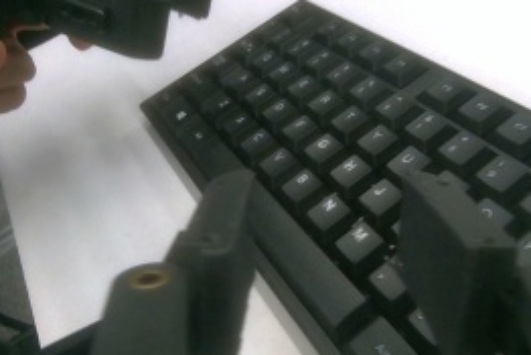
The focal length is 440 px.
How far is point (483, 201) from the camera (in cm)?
15.7
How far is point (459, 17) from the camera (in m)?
0.267
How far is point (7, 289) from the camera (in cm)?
107.4
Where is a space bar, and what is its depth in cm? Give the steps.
Position in the image: (333, 301)
Edge pixels: (284, 277), (318, 247)
Size in the image = sqrt((318 - 284)^2 + (277 - 247)^2) = 45 px
Actual size ≈ 1.7 cm
Distance from the camera = focal length * actual size / size in the image = 440 * 1.7 / 45 = 16.6 cm
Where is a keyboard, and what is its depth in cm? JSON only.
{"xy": [319, 108], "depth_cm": 21.3}
